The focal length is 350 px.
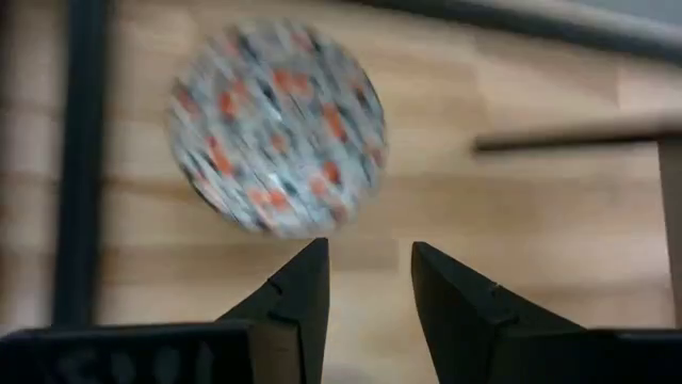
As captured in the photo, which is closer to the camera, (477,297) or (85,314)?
(477,297)

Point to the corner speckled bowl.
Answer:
(278, 127)

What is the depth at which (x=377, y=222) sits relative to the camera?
267 millimetres

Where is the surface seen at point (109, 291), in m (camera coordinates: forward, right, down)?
(0.212, -0.146, 0.060)

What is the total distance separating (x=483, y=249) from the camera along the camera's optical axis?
0.293m

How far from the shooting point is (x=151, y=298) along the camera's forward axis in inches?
8.62

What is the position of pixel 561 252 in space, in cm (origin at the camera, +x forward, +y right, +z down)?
(31.7, 20.1, 5.2)

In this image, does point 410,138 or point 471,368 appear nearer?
point 471,368

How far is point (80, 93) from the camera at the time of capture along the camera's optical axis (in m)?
0.211

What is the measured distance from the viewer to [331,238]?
0.256 metres

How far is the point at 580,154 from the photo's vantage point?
0.333 meters

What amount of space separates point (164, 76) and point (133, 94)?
0.91 inches

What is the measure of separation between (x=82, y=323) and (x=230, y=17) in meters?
0.220

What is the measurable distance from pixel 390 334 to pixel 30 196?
0.828 ft

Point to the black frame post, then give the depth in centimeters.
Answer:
(81,160), 20.6 centimeters

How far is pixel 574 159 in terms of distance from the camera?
1.084 ft

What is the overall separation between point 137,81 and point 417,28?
8.66 inches

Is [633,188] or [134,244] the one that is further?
[633,188]

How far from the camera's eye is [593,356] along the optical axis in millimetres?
40
